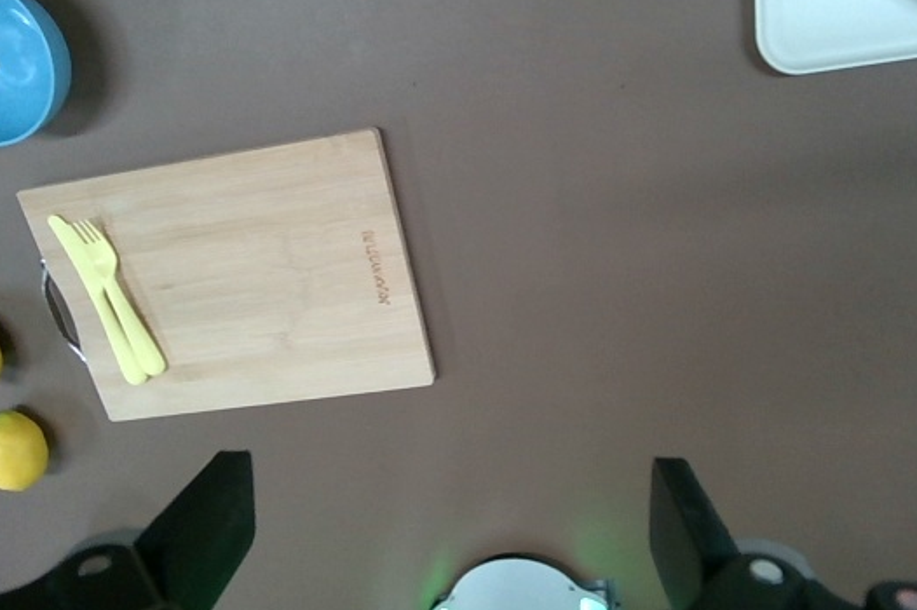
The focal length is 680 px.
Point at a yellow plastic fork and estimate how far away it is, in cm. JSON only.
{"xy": [103, 258], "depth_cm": 59.6}
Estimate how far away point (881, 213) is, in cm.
55.5
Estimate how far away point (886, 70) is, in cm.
52.0
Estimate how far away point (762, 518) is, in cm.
66.1
